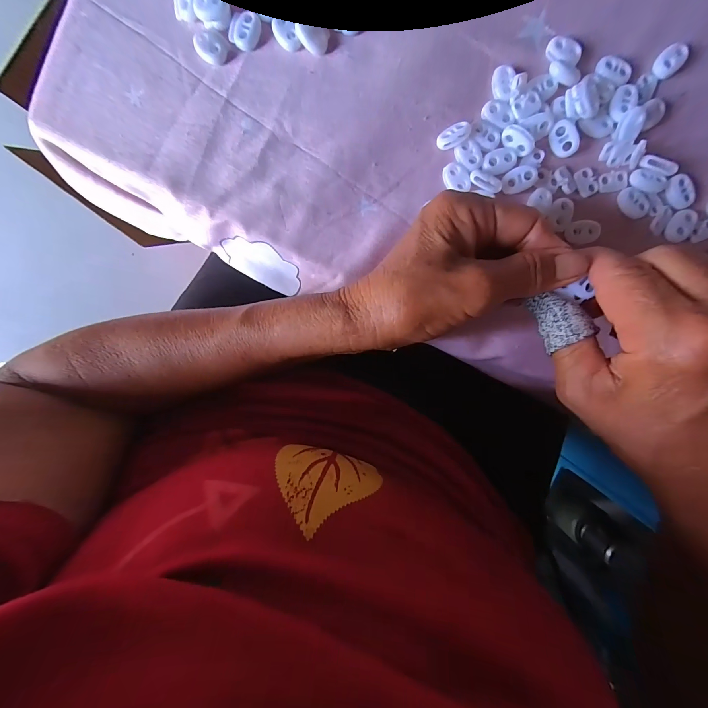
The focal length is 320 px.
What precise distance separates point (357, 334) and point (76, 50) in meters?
0.270

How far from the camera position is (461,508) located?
0.626 ft

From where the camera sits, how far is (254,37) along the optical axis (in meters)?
0.208

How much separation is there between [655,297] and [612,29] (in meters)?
0.209

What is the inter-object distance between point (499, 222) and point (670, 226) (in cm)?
15.0

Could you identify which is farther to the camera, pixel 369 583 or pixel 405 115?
pixel 405 115

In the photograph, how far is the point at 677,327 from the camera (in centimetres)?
12.3

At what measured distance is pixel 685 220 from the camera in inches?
8.42

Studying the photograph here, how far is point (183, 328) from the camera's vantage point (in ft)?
0.606

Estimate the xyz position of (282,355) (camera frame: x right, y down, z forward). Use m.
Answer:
(-0.041, 0.001, 0.182)

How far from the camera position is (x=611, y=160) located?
8.38 inches

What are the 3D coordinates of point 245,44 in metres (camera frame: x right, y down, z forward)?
(-0.071, -0.203, 0.209)

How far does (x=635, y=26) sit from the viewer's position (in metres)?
0.208

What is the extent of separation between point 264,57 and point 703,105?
0.294 metres

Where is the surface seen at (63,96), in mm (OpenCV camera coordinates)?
(-195, -173, 214)

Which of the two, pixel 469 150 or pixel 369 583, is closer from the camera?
pixel 369 583

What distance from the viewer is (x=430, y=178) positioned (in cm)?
21.8

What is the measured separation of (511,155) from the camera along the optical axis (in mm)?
212

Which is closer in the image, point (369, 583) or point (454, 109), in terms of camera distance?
point (369, 583)

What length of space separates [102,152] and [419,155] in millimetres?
217

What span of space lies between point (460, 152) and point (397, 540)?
23.4 centimetres
